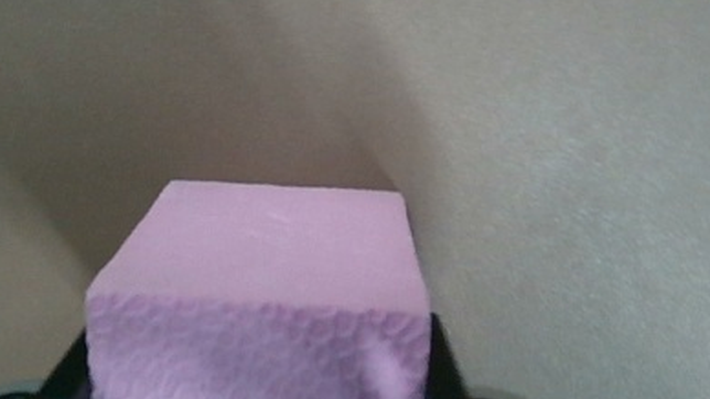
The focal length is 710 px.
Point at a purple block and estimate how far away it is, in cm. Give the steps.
Location: (258, 315)
Opposite edges: (90, 355), (427, 355)
Span in the image = 427 - 90 = 337 px
Physical span ≈ 5.9 cm
Depth = focal length * physical span / span in the image = 710 * 5.9 / 337 = 12.4 cm
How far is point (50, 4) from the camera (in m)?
0.174
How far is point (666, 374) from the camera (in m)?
0.184
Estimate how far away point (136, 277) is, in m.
0.128
